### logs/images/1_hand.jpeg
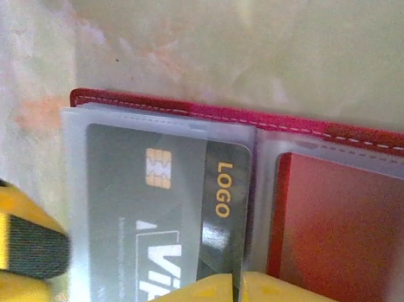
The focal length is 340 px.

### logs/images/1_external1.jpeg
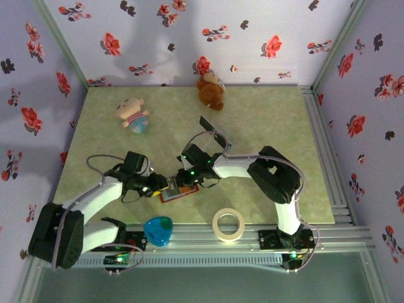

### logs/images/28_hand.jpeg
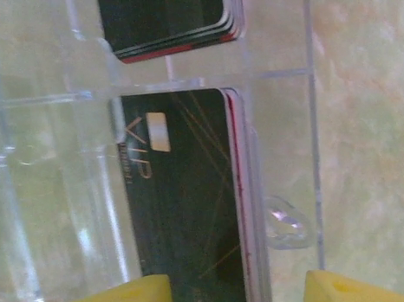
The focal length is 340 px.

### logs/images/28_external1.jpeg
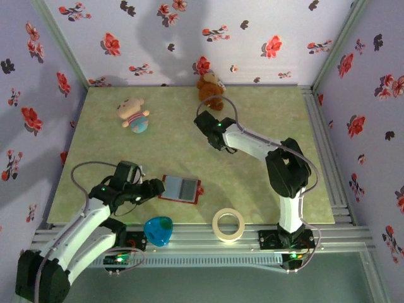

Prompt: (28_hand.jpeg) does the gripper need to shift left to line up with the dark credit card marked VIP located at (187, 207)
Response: Yes

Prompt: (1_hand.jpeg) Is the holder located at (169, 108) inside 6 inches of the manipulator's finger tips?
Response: Yes

